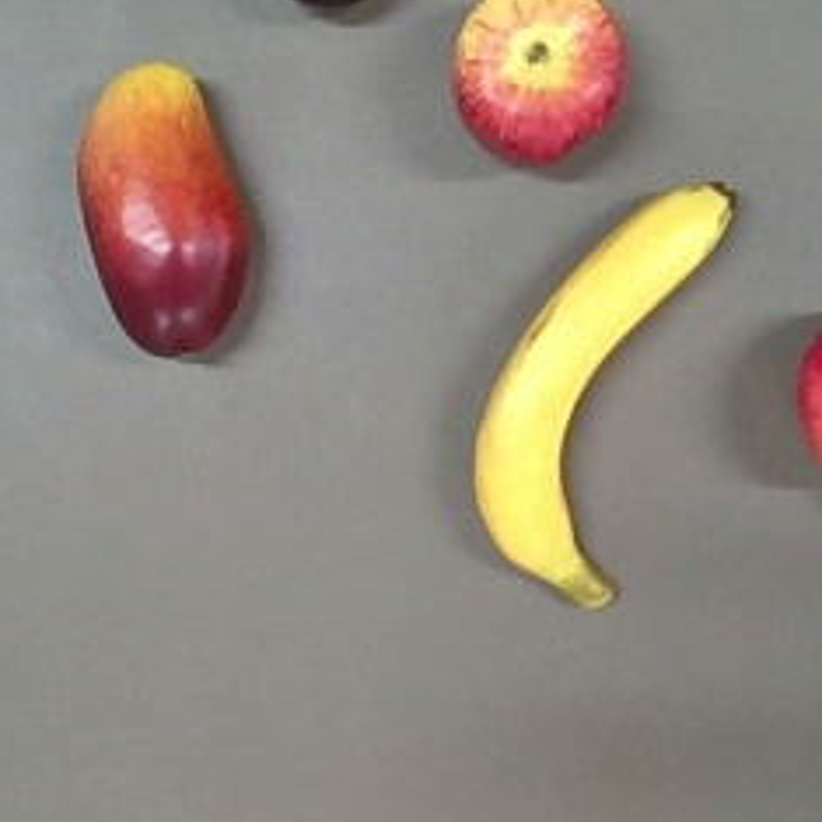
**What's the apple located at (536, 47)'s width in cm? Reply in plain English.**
Just about 7 centimetres.

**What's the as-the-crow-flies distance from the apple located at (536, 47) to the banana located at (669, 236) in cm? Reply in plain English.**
The distance is about 10 centimetres.

